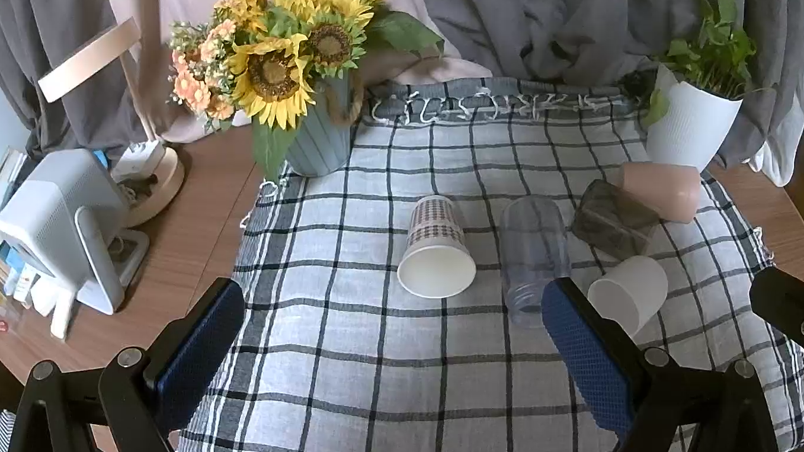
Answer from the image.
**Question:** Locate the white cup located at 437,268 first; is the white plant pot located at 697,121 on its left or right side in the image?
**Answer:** right

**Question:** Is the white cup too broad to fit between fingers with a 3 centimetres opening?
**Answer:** yes

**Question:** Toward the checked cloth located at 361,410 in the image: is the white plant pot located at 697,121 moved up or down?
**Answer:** down

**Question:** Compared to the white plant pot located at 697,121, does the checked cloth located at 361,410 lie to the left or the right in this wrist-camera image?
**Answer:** left

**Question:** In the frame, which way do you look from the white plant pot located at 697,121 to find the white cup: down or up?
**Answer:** down

